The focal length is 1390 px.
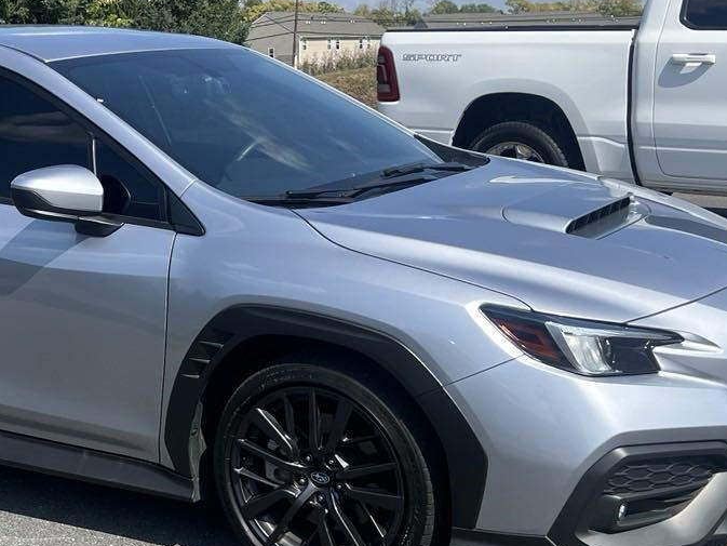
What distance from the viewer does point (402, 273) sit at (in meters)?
3.93

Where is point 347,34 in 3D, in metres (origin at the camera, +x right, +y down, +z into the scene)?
(-0.98, -13.13, 77.63)

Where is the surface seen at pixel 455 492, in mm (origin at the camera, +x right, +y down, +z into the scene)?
(249, 602, 3831)

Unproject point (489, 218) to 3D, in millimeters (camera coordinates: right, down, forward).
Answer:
(377, -161, 4298)

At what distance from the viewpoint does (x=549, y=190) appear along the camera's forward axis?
479cm

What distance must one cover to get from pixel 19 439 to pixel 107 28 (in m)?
1.72

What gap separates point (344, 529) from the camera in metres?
4.01

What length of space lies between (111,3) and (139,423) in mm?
40687

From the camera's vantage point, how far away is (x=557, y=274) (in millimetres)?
3917

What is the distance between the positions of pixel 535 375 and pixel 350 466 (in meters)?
0.62

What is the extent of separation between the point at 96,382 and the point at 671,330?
1.75m

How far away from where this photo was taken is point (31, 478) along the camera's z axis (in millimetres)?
5105

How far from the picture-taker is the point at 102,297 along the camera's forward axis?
4.28 metres

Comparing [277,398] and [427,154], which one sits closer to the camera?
[277,398]

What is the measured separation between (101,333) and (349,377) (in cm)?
88

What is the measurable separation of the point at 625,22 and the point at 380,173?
5202mm

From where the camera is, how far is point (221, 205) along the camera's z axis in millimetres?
4253

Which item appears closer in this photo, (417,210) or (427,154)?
(417,210)

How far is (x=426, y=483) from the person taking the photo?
152 inches

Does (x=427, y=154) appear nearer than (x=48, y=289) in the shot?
No

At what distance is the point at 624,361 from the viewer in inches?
149
